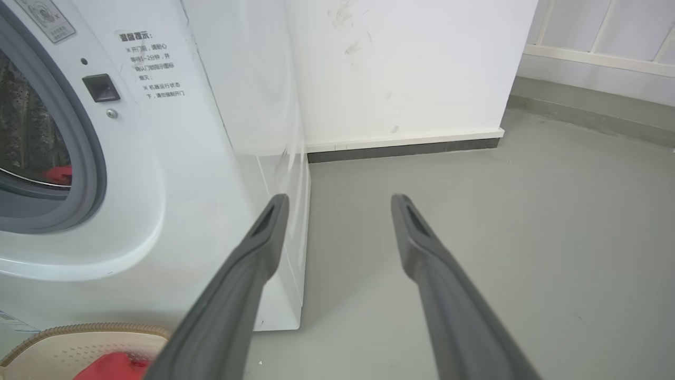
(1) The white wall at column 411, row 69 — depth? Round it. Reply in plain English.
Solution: Maybe 0.75 meters.
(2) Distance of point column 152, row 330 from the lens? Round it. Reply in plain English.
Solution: Its depth is about 0.38 meters.
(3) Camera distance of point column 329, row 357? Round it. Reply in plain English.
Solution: Depth: 0.47 meters.
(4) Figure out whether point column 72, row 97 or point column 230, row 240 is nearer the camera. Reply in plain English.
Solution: The closer one is point column 72, row 97.
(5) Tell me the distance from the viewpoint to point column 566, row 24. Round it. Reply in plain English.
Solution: It's 1.04 meters away.
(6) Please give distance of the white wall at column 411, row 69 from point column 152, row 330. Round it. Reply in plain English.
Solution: Around 0.84 meters.
